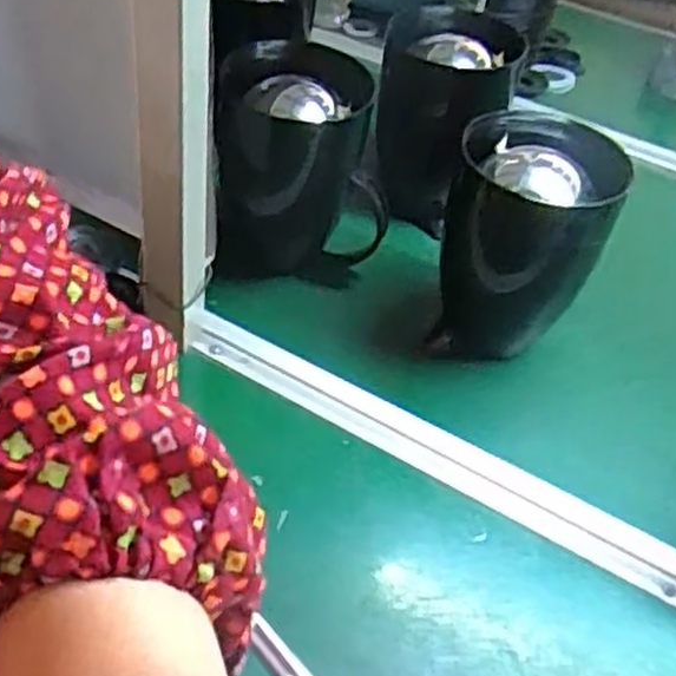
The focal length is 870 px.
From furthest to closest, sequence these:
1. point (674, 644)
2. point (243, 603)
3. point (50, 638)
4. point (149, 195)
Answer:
point (149, 195) → point (674, 644) → point (243, 603) → point (50, 638)

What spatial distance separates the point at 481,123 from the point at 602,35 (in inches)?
26.96

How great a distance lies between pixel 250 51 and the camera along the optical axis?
0.721m

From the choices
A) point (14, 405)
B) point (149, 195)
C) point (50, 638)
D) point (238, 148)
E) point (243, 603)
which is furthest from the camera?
point (238, 148)

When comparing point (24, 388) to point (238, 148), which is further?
point (238, 148)

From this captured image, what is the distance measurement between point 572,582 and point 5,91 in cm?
57.7

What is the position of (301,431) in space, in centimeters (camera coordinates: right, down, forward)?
(-2.9, 7.2, 67.8)

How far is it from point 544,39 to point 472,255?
2.049 ft

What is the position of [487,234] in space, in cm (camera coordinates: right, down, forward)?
(11.7, -8.2, 68.3)

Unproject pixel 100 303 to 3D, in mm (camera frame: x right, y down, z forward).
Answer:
(-86, -12, 310)

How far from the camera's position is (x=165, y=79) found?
57.4 cm

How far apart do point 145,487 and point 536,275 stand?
507 millimetres

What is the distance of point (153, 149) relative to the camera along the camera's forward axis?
63.0 cm

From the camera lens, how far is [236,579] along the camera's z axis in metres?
0.270

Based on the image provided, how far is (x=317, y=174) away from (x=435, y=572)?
0.341 metres

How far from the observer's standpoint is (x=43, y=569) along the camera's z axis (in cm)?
22.9

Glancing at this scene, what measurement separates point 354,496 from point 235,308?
0.226m

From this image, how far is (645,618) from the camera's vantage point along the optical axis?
2.018 ft

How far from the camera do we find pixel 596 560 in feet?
2.109

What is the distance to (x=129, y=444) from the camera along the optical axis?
0.242 metres

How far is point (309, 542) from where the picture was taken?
0.617 meters

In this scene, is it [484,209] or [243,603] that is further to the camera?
[484,209]

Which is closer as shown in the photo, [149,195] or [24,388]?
[24,388]
